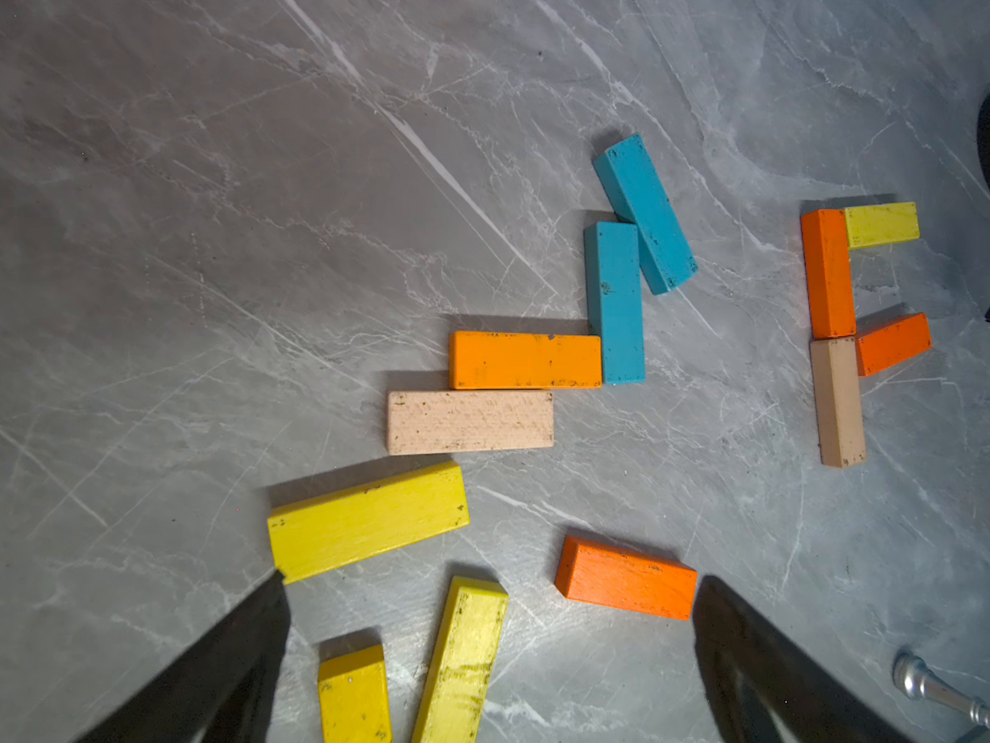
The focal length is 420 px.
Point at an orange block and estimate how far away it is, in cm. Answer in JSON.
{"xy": [609, 576], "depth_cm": 23.5}
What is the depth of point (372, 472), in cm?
20.8
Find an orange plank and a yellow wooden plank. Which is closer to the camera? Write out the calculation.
Orange plank: pixel (889, 344), depth ≈ 32.4 cm
Yellow wooden plank: pixel (353, 682), depth ≈ 18.9 cm
Compare the depths: 18.9 < 32.4
Answer: yellow wooden plank
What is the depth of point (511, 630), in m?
0.229
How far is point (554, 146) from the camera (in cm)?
25.1
